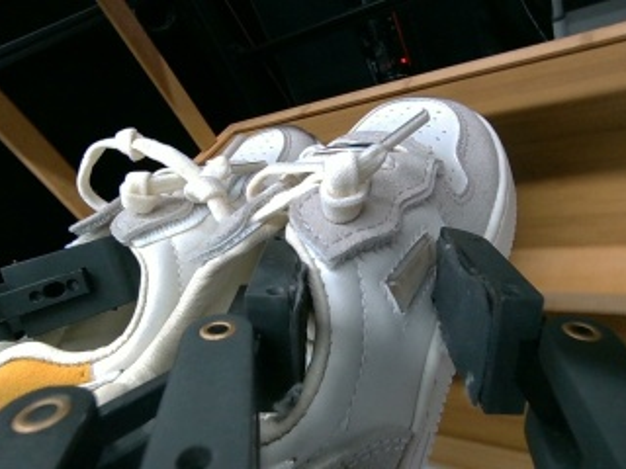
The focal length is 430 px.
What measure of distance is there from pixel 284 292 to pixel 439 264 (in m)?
0.039

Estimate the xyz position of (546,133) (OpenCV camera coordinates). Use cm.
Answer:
(12.0, -5.2, 21.1)

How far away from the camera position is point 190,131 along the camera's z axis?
0.421 m

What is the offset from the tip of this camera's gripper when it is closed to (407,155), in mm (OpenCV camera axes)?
(14, -30, 16)

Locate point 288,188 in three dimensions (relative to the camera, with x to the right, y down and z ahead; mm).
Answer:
(-7, -13, 123)

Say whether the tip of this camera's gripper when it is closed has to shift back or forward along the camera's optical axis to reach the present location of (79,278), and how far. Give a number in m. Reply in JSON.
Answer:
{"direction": "forward", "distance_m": 0.020}

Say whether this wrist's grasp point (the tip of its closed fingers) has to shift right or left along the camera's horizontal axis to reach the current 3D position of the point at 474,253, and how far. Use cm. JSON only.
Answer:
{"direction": "right", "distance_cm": 1.8}

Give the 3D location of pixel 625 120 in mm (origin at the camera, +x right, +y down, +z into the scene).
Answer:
(147, -54, 191)

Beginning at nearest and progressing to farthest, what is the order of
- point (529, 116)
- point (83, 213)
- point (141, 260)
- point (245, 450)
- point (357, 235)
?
point (245, 450) → point (357, 235) → point (141, 260) → point (529, 116) → point (83, 213)

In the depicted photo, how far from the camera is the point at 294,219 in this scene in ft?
0.315

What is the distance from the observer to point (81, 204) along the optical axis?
0.330m

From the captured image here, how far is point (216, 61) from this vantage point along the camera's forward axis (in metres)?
1.539

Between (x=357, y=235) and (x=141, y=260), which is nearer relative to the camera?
(x=357, y=235)

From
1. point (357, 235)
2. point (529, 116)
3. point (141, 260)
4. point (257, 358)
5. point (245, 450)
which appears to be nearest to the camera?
point (245, 450)

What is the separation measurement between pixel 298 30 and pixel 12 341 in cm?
149.6

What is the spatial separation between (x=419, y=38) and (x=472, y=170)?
2059 millimetres

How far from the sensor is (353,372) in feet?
0.273

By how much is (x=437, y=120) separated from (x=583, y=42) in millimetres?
184

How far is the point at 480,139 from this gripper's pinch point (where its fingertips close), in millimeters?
69

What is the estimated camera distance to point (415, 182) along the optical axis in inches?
4.54

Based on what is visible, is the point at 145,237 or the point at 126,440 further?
the point at 145,237

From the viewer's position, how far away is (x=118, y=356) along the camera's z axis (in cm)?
10.7

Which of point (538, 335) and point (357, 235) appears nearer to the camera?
point (538, 335)

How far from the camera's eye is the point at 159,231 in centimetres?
13.2

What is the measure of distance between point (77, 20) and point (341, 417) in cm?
133.3

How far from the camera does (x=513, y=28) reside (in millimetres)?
1842
